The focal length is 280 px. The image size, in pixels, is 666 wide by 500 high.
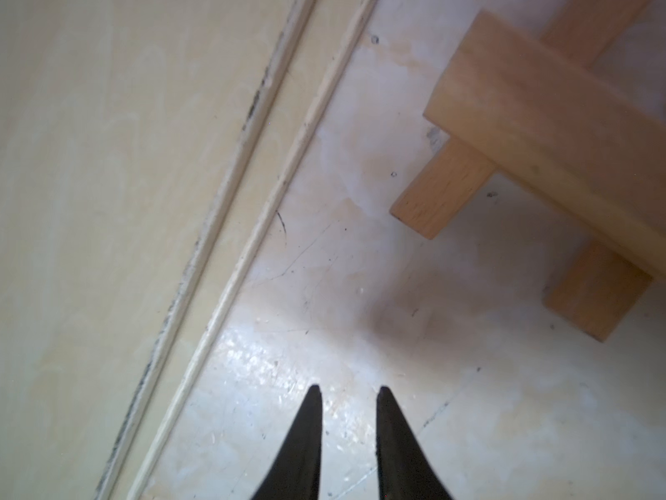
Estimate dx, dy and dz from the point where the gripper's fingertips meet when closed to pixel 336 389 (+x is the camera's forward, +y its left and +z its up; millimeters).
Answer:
(35, 2, -11)

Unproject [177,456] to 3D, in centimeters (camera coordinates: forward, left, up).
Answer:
(14.1, 7.6, -9.4)

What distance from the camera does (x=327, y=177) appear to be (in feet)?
0.398

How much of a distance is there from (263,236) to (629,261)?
140mm

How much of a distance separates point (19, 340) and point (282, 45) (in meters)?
0.175

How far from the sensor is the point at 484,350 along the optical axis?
122 millimetres

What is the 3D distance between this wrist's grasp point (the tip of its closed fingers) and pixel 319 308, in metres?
0.041

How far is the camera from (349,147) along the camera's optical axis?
0.391 ft

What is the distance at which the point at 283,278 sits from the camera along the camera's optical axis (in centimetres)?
12.8

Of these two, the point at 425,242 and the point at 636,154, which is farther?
the point at 425,242

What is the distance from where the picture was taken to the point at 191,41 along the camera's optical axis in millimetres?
116

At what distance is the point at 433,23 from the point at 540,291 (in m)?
0.113

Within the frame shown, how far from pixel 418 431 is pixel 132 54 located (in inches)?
7.79

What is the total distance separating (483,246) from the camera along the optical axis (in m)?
0.117

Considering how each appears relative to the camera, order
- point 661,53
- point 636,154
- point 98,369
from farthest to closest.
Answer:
point 98,369, point 661,53, point 636,154

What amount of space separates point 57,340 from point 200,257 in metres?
0.080

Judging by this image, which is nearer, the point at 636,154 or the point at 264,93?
the point at 636,154

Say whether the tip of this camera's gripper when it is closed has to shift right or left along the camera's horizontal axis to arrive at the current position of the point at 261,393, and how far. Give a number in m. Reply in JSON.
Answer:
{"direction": "left", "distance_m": 0.038}

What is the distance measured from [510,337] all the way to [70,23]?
0.741 feet

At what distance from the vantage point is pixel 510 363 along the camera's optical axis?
12.1cm

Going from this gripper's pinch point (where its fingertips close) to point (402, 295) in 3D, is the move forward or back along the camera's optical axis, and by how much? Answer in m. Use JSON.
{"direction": "forward", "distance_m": 0.028}

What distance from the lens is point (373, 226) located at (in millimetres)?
121

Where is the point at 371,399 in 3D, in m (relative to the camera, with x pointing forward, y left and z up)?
(0.130, -0.018, -0.064)

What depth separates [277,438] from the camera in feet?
0.446

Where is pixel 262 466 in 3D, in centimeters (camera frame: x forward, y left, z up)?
(13.8, 3.4, -9.8)

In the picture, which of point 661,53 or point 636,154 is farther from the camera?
point 661,53

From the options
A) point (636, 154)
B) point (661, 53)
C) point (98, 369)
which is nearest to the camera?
point (636, 154)
